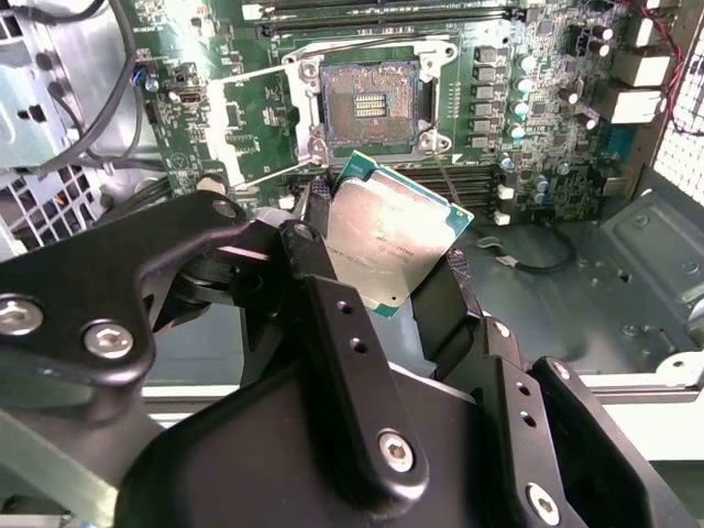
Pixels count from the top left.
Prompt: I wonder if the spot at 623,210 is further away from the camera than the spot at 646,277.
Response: yes

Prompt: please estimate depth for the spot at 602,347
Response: The depth is 22.2 centimeters.

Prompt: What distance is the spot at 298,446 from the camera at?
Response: The camera is 6.4 centimeters from the spot at 298,446.

